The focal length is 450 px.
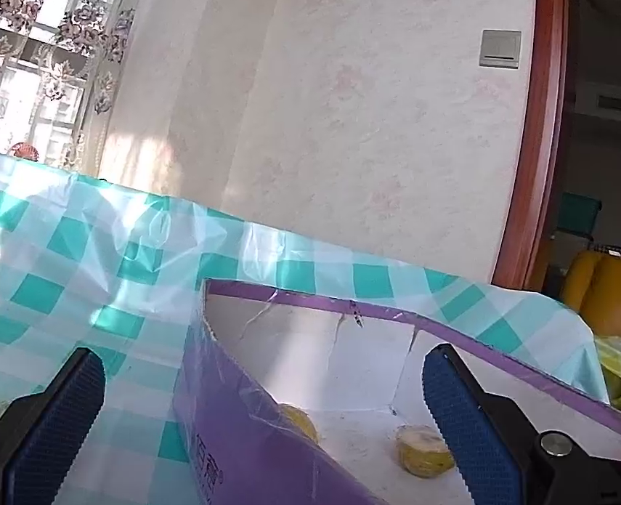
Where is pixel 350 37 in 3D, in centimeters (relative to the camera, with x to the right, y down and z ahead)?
(11.0, -53.6, 103.3)

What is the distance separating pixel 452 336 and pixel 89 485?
13.44 inches

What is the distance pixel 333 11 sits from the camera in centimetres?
106.9

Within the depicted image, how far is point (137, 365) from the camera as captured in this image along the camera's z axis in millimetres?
422

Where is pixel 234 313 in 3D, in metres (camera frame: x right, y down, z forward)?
(-0.066, 0.054, 0.388)

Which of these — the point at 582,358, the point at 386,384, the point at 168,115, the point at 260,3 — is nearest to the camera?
the point at 582,358

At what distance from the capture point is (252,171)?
1191mm

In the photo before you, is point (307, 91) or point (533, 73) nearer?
point (533, 73)

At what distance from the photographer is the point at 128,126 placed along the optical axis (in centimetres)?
117.7

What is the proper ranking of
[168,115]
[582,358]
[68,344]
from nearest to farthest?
[582,358], [68,344], [168,115]

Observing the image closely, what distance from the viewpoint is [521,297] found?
0.462 m

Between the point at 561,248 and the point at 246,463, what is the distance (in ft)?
13.971

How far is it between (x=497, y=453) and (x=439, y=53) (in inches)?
38.49

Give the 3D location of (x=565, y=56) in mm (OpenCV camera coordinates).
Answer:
(514, -375, 721)

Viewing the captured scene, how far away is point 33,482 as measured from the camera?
6.3 centimetres

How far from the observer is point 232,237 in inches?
24.79

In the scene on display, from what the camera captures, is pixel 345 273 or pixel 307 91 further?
pixel 307 91

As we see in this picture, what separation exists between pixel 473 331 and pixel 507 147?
46.7 cm

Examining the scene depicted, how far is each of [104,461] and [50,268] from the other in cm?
35.8

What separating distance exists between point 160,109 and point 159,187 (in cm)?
21.2

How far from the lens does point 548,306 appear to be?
418mm

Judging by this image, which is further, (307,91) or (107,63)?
(107,63)

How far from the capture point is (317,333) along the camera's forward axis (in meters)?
0.435
